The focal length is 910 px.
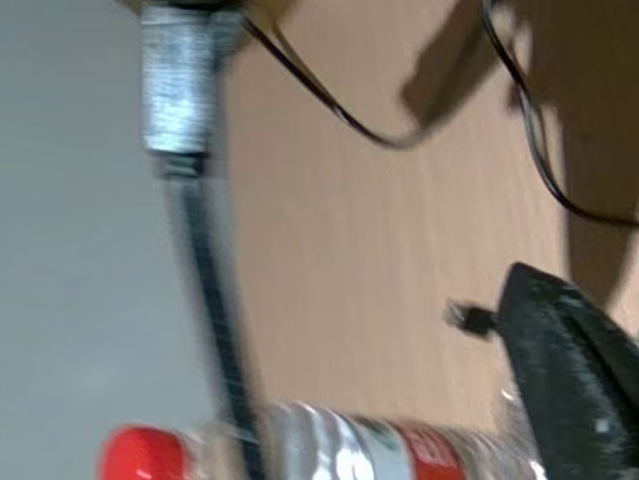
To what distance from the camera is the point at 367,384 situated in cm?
55.0

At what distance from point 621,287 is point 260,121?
32.8 cm

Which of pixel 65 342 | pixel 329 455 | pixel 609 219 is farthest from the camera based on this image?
pixel 65 342

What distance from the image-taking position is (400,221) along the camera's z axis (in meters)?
0.560

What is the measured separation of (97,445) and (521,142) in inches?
12.10

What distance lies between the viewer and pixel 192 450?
329mm

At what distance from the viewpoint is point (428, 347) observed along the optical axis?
52.2cm

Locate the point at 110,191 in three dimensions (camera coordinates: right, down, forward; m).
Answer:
(-0.150, -0.035, 0.633)

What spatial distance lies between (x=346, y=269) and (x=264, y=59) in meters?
0.205

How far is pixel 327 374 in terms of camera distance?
0.579 metres

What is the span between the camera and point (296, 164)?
64.9cm

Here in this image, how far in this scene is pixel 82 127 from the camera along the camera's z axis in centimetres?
63.7

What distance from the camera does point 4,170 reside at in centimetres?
58.0

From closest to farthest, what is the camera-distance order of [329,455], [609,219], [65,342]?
1. [329,455]
2. [609,219]
3. [65,342]

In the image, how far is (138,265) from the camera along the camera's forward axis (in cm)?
62.7

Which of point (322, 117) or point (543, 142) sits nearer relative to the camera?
point (543, 142)

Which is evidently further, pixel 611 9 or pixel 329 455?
pixel 611 9

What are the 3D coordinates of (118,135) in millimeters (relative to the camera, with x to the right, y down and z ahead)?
(-149, -77, 657)

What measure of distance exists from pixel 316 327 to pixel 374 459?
0.230 meters

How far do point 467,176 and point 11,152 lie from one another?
293 mm

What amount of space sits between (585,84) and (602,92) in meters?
0.011

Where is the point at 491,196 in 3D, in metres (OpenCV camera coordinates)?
(0.088, -0.022, 0.512)
